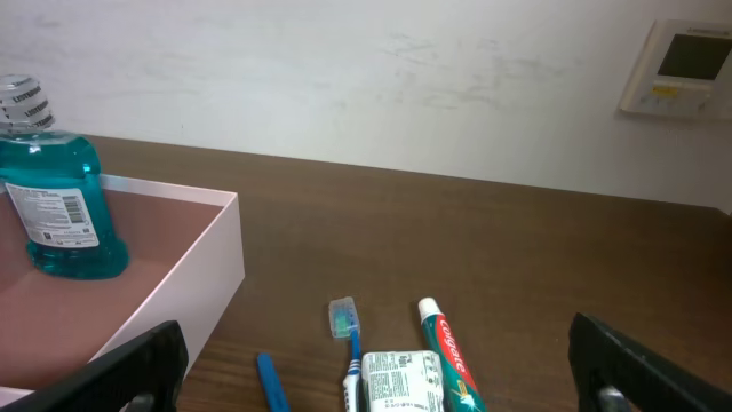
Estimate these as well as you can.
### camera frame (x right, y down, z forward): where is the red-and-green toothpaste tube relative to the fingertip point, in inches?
[2.7, 3.7, 6.3]

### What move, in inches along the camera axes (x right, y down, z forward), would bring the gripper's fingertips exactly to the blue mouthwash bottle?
[-9.2, -2.7, 7.1]

